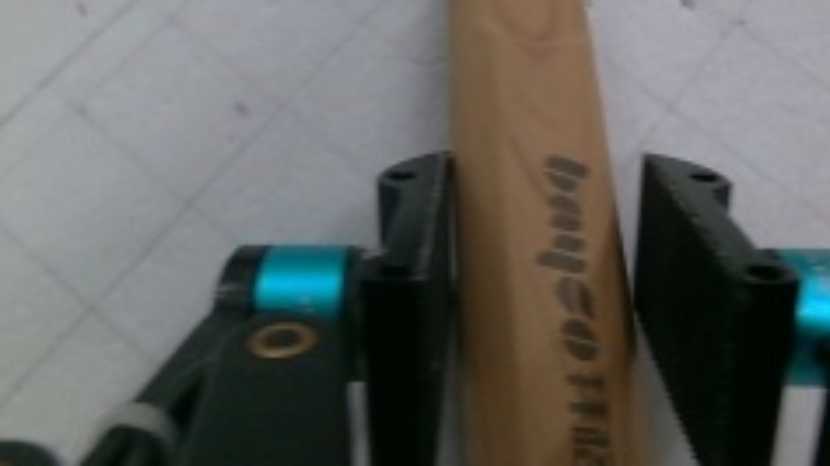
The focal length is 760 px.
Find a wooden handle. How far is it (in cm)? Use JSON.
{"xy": [558, 432], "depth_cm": 7.8}
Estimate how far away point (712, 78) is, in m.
0.125
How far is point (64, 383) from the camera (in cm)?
10.4
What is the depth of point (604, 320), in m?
0.083
